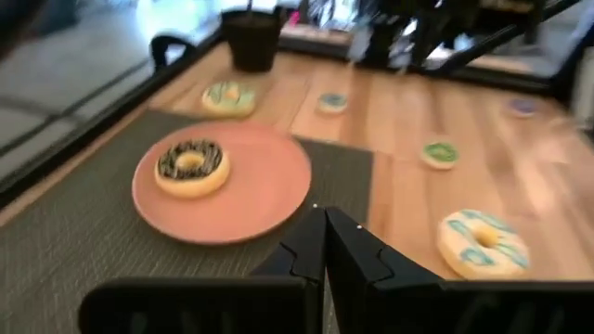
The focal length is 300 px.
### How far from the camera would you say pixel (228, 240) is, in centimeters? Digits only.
27.4

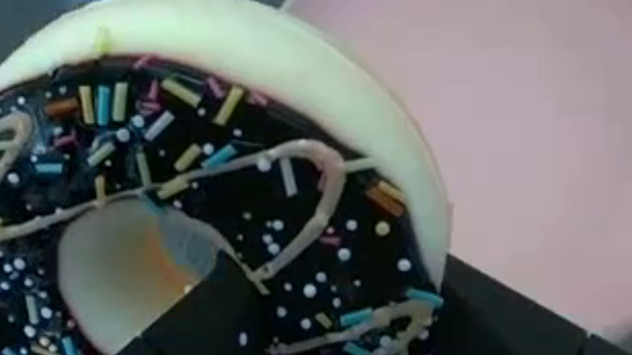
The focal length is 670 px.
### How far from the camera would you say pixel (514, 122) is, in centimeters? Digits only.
29.5

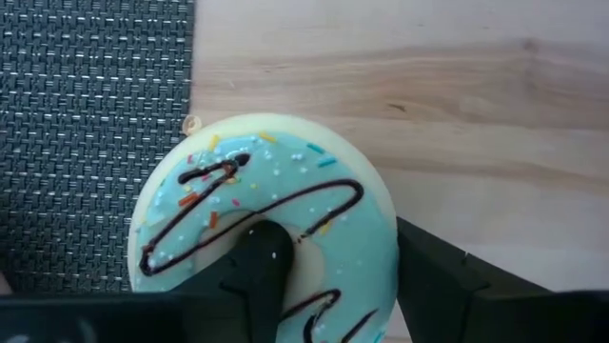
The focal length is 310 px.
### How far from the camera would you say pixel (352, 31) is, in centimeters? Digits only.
11.1

